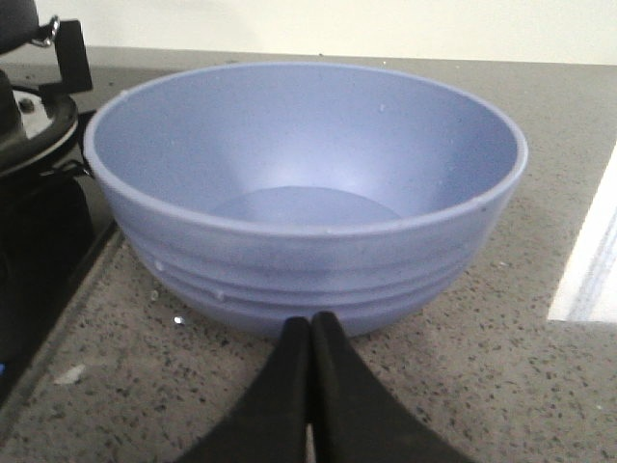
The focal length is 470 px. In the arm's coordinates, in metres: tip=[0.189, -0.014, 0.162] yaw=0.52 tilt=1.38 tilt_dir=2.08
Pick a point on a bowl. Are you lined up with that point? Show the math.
Bowl: at (280, 190)
Going straight down, the gripper lands at: (311, 459)
Offset right in the picture ≈ -0.015 m
Offset up in the picture ≈ 0.137 m
Picture right, in the arm's axes = (cos(yaw), sin(yaw)) = (cos(0.52), sin(0.52)) = (0.868, 0.497)
Picture up, in the arm's axes = (-sin(yaw), cos(yaw)) = (-0.497, 0.868)
Move = offset right × picture right + offset up × picture up = -0.015 × (0.868, 0.497) + 0.137 × (-0.497, 0.868) = (-0.081, 0.111) m
Goal = tip + move = (0.189, -0.014) + (-0.081, 0.111) = (0.108, 0.097) m
Distance to move = √((-0.081)² + 0.111²) = 0.137 m
Lined up (within 0.02 m)? 0.137 ≥ 0.02, so no
